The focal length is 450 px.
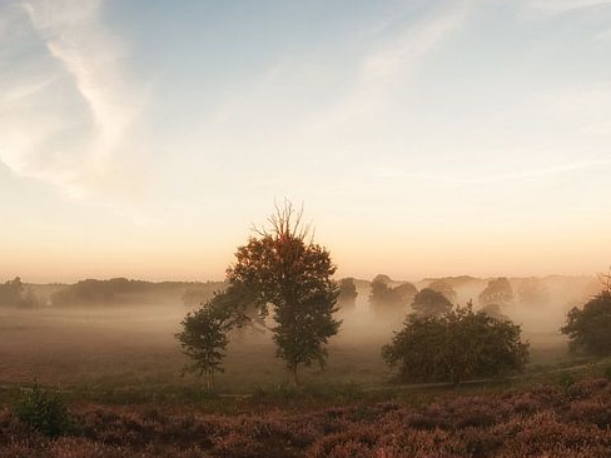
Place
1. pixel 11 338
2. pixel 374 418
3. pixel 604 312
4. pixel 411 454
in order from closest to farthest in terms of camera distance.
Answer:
pixel 411 454 < pixel 374 418 < pixel 604 312 < pixel 11 338

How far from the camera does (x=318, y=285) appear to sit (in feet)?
127

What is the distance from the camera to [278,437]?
12.0 metres

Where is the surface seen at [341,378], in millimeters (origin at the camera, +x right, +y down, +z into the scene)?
(3420, 14661, 44203)

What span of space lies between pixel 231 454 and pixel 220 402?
55.8ft

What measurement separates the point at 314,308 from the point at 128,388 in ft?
51.8

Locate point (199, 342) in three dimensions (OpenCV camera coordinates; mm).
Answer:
(-9017, 9653, 37928)

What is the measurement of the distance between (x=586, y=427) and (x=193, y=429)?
988 cm

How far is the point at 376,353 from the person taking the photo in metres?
66.7

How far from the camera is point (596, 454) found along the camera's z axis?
8.49m

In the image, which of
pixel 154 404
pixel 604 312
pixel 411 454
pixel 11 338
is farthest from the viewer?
pixel 11 338

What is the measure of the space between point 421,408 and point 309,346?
69.8 ft

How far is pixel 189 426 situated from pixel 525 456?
8796mm

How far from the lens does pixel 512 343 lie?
38409mm

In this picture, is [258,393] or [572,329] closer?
[258,393]

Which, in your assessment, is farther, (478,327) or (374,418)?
(478,327)

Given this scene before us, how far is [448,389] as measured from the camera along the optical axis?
3286 cm

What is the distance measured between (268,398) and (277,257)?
569 inches

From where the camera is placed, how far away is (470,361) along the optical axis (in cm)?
3592

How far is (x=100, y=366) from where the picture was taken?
167 feet

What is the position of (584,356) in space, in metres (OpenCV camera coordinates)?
(31.86, 14.62, 52.49)

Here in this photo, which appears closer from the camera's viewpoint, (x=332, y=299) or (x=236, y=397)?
(x=236, y=397)

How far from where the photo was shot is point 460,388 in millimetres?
32737
